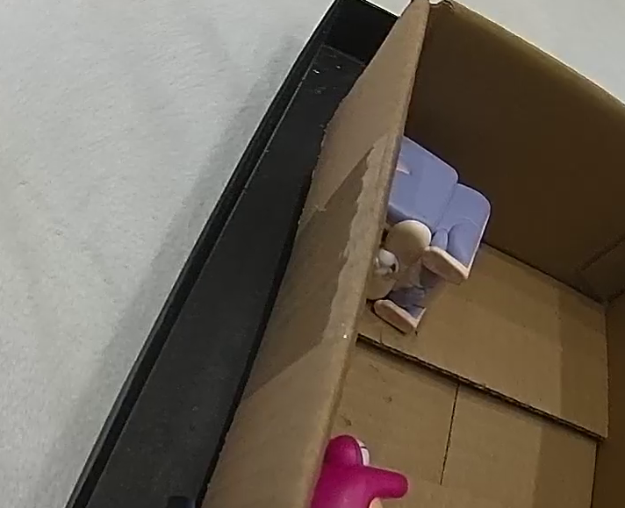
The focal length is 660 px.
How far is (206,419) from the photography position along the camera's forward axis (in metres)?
0.212

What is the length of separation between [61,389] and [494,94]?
0.182 m

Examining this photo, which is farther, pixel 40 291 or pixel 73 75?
pixel 73 75

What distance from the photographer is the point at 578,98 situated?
218 millimetres

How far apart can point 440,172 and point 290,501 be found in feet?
0.480

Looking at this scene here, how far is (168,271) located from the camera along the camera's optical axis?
0.773 ft

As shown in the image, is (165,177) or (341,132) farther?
(165,177)

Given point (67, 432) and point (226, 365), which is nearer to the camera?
point (67, 432)

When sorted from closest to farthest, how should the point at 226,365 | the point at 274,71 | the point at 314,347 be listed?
1. the point at 314,347
2. the point at 226,365
3. the point at 274,71

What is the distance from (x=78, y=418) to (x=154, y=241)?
0.073m

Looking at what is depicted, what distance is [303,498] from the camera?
4.59 inches

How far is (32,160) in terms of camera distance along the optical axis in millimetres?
238

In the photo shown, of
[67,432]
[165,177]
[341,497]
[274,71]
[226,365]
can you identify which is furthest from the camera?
[274,71]

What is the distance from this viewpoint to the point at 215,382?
219 millimetres

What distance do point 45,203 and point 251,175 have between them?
0.270 feet

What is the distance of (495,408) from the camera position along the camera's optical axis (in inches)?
9.80

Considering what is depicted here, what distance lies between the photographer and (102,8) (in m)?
0.292

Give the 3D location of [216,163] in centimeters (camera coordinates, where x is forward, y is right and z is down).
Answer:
(26.7, -3.9, -3.7)

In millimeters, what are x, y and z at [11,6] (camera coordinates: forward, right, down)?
(275, -137, -123)

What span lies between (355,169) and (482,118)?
0.082 meters

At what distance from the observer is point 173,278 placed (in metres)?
0.235

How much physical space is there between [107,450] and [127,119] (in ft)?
0.460

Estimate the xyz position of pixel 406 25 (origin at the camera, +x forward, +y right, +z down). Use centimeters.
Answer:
(19.8, 3.1, -7.3)
